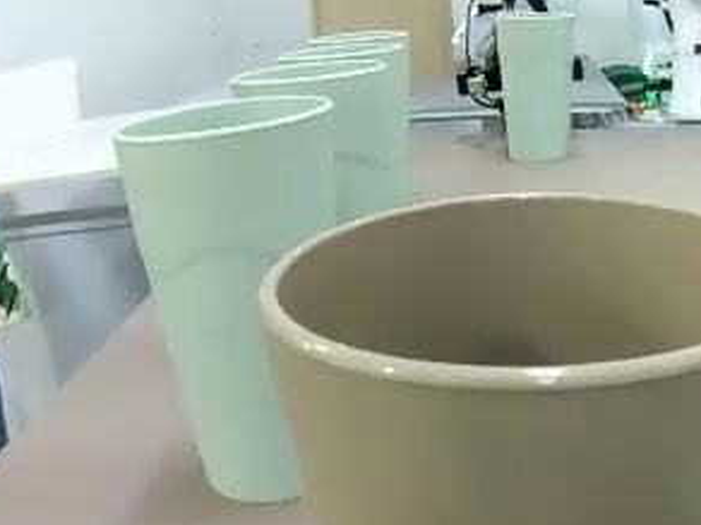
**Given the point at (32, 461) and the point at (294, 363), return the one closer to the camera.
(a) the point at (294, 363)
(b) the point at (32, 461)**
(a) the point at (294, 363)

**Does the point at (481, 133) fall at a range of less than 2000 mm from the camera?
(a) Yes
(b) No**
(a) Yes

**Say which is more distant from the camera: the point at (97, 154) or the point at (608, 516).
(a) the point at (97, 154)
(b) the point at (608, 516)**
(a) the point at (97, 154)

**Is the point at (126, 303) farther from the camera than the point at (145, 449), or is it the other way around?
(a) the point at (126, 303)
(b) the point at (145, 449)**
(a) the point at (126, 303)

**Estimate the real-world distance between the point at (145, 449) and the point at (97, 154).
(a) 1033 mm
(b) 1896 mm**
(a) 1033 mm

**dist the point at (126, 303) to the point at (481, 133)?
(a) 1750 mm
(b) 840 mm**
(a) 1750 mm

